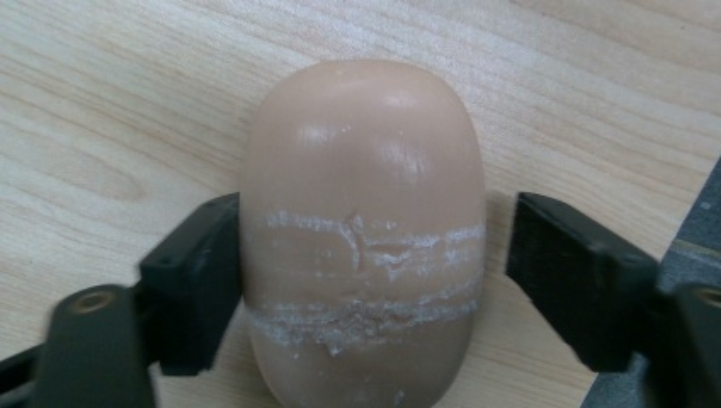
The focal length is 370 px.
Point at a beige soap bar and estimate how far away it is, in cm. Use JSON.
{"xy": [361, 230], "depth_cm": 7.1}
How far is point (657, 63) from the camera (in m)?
0.100
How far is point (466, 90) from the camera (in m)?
0.098
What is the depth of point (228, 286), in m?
0.074
